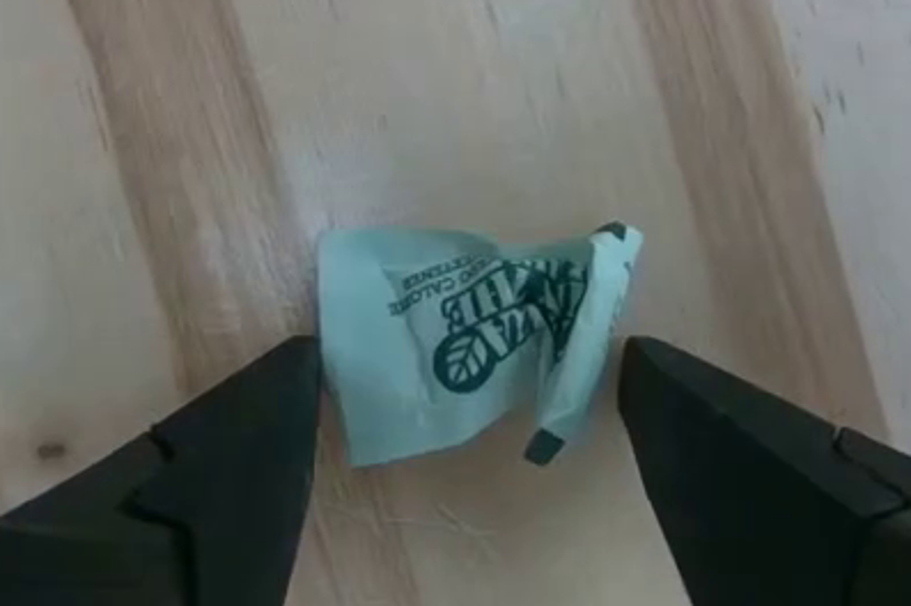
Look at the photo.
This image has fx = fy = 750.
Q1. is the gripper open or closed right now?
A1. Open

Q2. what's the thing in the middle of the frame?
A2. It's a crumpled pale green packet of no-calorie sweetener.

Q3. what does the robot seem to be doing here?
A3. Probably picking up a small packet

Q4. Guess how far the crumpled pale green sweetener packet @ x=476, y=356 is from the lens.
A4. 0.107 metres.

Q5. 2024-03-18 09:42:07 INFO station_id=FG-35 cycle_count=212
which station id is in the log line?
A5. FG-35

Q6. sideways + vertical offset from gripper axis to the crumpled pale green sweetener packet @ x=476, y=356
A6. Left 0.003 metres and up 0.004 metres.

